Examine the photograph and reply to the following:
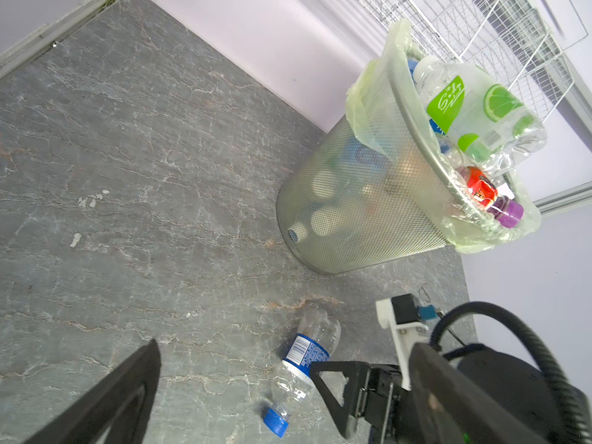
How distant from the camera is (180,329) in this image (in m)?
0.318

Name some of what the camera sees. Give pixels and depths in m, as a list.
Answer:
- pale green bag [372,87]: 0.290 m
- green-labelled bottle [472,111]: 0.269 m
- purple cap [507,213]: 0.289 m

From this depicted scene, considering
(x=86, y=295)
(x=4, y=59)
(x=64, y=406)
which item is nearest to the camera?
(x=64, y=406)

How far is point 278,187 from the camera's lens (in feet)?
1.672

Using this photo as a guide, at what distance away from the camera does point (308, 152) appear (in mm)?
609

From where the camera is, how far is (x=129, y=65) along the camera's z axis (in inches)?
16.16

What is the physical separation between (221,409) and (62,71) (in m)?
0.498

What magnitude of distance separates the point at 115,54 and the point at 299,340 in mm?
530

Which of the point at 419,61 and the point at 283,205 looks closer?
the point at 419,61

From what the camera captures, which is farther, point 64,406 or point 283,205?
point 283,205

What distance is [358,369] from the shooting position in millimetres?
262

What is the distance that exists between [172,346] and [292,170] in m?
0.384

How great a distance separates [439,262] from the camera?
2.553 ft

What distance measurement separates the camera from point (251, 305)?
0.385 metres

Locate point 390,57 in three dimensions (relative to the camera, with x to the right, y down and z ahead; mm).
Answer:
(100, -164, 273)

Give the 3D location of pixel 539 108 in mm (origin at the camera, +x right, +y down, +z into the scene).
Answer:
(541, -237, 595)

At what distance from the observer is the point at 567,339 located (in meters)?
0.656

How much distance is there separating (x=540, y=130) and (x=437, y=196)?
107 millimetres
